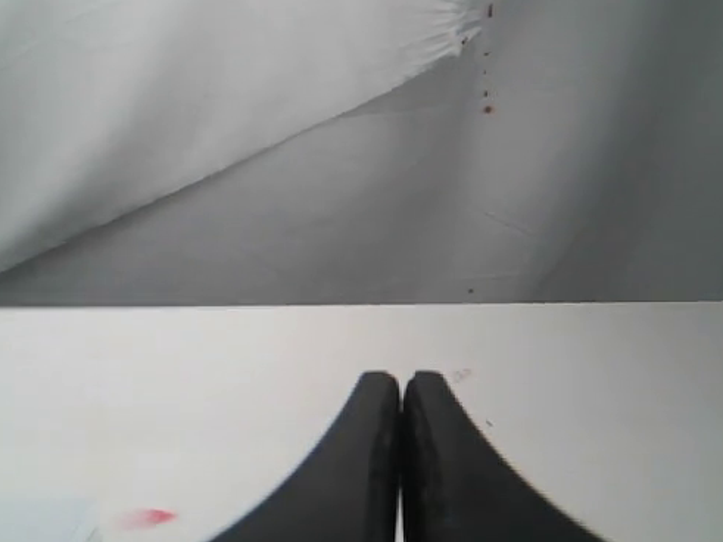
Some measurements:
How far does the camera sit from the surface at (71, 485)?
around 473 millimeters
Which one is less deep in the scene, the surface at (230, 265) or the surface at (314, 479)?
the surface at (314, 479)
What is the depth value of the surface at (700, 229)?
around 931 millimeters
